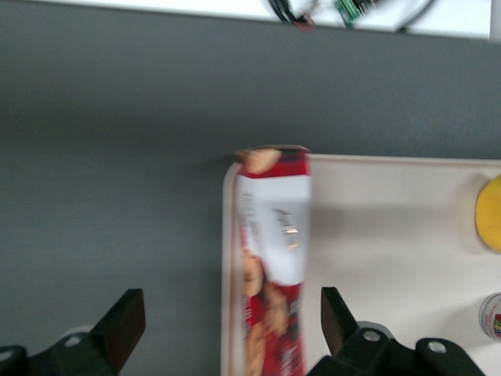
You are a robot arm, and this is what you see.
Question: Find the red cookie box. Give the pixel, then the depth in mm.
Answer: (275, 259), 204 millimeters

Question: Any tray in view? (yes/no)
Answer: yes

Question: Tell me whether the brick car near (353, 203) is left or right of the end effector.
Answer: no brick car in this image

